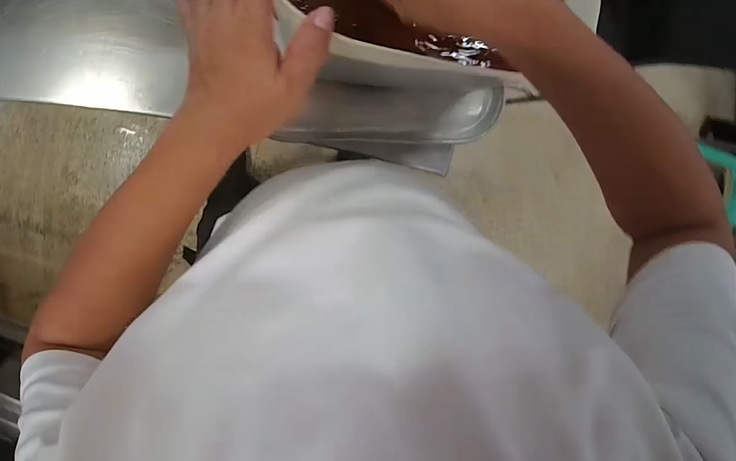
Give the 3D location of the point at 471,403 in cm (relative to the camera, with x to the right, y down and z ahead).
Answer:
(4.6, 7.3, 14.6)

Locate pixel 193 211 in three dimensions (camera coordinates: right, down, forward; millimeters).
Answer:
(-124, -14, 251)

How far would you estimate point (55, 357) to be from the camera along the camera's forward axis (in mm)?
183

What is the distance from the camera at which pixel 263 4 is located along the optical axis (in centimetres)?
20.8

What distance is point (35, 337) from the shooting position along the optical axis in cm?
20.0

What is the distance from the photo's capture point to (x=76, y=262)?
0.712 feet

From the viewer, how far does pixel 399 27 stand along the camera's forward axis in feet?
0.972

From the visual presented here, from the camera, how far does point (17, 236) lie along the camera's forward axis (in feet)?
3.431

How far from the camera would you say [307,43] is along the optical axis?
0.220 metres

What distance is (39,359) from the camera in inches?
7.21

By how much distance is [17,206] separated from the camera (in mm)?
1015

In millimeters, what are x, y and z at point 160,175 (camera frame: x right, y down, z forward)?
(-143, -39, 234)
